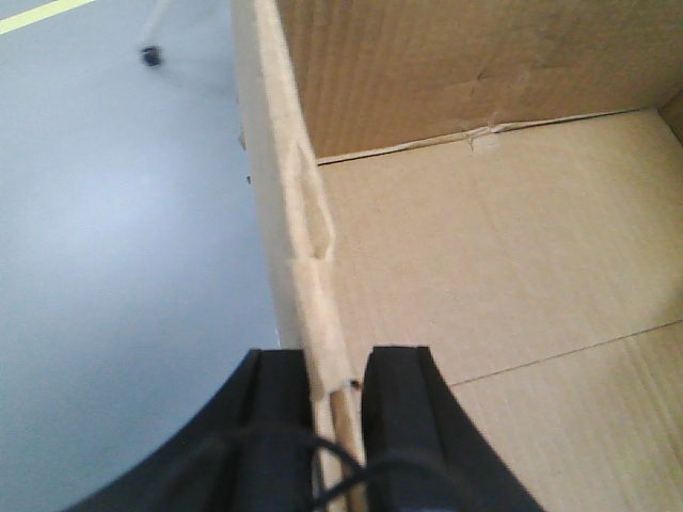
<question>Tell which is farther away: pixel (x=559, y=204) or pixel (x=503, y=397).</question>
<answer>pixel (x=559, y=204)</answer>
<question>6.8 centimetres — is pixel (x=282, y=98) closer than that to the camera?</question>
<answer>no</answer>
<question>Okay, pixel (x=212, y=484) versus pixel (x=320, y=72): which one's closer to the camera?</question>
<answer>pixel (x=212, y=484)</answer>
